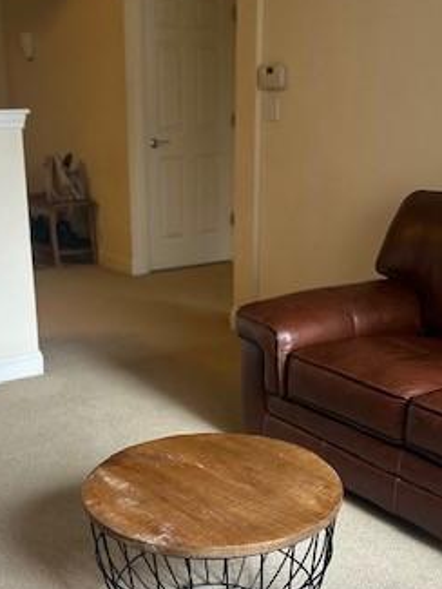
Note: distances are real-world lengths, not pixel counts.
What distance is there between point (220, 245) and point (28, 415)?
3450mm

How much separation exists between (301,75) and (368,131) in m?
0.54

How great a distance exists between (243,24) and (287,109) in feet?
1.77

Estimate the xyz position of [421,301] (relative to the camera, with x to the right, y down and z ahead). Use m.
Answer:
(0.75, 0.03, 3.28)

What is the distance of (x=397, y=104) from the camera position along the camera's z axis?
12.6 ft

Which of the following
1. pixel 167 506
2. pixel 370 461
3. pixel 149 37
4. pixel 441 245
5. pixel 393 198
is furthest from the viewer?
pixel 149 37

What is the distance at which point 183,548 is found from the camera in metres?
1.76

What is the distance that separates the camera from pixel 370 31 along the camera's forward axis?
3938 mm

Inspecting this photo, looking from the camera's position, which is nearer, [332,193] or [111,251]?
[332,193]

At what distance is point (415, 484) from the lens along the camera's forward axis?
2525mm

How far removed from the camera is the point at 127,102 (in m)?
6.11

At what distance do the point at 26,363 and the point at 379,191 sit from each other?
1.85 meters

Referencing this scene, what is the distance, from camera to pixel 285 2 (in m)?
4.39

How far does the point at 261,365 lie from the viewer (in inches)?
120

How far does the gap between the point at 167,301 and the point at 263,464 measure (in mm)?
3497

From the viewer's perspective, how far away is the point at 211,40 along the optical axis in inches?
254

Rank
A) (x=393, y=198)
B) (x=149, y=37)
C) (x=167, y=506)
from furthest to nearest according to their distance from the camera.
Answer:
(x=149, y=37) > (x=393, y=198) > (x=167, y=506)

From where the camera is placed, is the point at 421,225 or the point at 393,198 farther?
the point at 393,198

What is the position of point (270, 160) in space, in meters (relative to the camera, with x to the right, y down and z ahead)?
(0.26, -0.70, 4.61)

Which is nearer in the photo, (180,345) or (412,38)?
(412,38)

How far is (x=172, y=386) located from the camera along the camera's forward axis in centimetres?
395

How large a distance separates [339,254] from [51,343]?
5.35 ft

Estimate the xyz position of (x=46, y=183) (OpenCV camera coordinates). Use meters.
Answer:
(-1.41, -0.88, 6.96)
